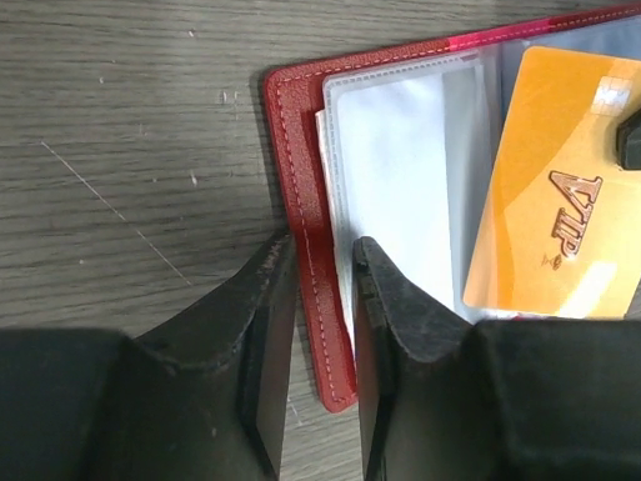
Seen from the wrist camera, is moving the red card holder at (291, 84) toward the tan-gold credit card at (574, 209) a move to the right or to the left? right
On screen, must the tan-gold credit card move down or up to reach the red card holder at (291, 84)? up
